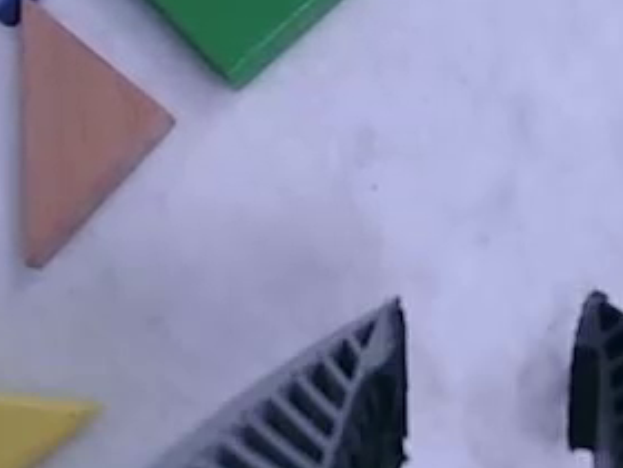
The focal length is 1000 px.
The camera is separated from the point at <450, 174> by 18.0 cm.
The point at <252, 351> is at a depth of 18.1 cm.
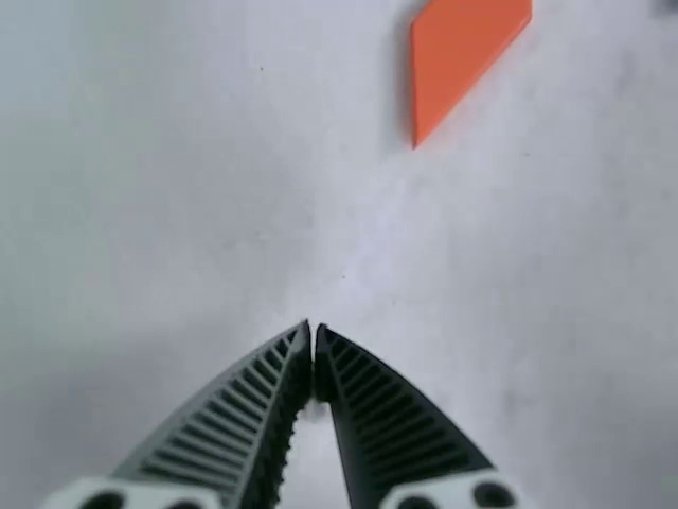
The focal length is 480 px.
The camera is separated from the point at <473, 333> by 15.0 cm.
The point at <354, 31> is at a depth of 14.7 cm.
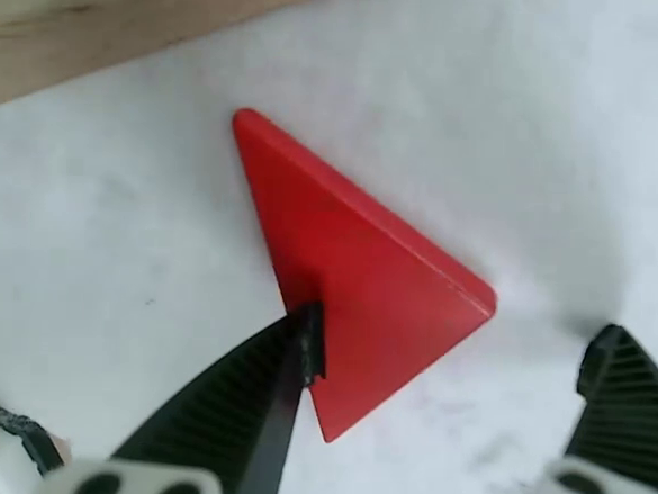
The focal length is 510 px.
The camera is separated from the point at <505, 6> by 8.8 cm.
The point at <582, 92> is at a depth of 9.2 cm.
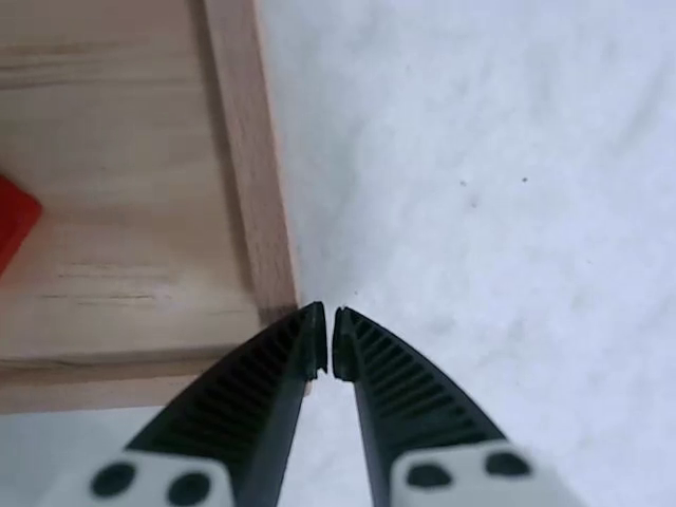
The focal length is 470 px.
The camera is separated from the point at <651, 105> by 11.7 cm.
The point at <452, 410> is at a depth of 9.1 cm.
